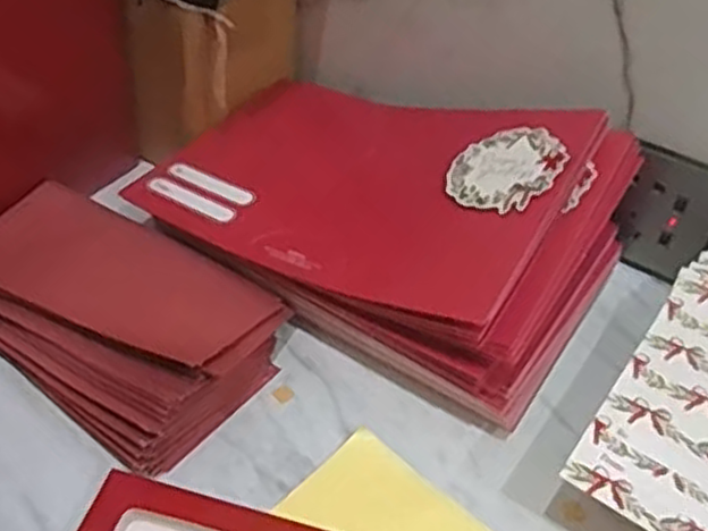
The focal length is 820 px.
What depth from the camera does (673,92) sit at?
49.7 cm

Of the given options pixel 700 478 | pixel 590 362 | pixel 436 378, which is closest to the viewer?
pixel 700 478

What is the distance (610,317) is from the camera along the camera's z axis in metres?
0.542

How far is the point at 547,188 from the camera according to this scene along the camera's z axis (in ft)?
1.507

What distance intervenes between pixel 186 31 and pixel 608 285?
326 millimetres

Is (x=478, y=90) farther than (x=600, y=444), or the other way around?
(x=478, y=90)

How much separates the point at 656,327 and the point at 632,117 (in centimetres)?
13.8

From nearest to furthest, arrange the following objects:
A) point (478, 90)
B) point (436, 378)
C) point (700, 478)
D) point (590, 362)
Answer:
point (700, 478)
point (436, 378)
point (590, 362)
point (478, 90)

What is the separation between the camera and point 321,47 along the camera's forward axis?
618 millimetres

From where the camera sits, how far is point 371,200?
1.647 feet

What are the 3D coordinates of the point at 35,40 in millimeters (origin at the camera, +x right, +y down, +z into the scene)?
(-221, -157, 575)

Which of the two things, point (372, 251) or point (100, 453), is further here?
point (372, 251)

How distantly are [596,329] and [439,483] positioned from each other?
0.534 feet

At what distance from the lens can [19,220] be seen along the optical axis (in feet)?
1.645

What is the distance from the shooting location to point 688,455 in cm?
40.8

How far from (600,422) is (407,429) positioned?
107 millimetres

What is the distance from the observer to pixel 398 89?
60.4 cm

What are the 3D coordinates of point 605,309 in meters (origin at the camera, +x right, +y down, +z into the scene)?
(0.167, 0.029, 0.545)

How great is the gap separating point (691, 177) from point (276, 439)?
30.3cm

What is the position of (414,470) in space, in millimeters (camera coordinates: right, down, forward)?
(33, 111, 446)

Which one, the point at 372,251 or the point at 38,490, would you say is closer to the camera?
the point at 38,490

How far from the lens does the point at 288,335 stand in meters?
0.507

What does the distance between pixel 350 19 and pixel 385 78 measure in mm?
49
